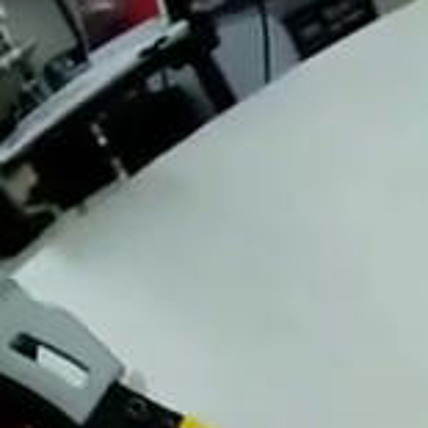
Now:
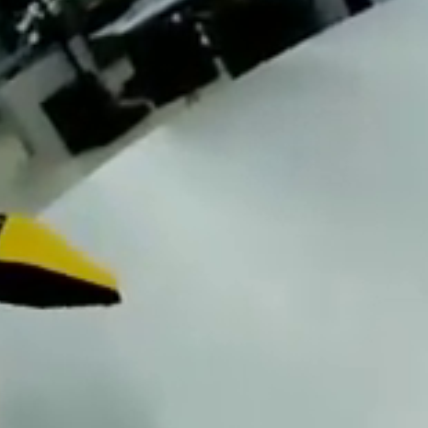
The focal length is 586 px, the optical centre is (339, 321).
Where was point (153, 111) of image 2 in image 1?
[58, 216]
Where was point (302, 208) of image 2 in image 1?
[152, 318]
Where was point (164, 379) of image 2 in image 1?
out of view
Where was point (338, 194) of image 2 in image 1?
[180, 302]
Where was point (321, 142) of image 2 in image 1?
[172, 253]
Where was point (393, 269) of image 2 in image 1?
[217, 365]
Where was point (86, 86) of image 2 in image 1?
out of view
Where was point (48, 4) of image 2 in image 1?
out of view
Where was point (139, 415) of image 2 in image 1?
out of view
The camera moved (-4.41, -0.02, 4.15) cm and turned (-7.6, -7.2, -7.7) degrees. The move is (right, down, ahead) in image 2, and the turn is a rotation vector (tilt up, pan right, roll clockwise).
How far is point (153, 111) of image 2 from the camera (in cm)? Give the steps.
In image 1: (58, 216)
Lens distortion: too large to triangulate
Estimated depth ≈ 323.1 cm
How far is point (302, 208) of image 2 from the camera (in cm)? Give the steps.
In image 1: (152, 318)
Lens distortion: too large to triangulate
Estimated depth ≈ 29.6 cm
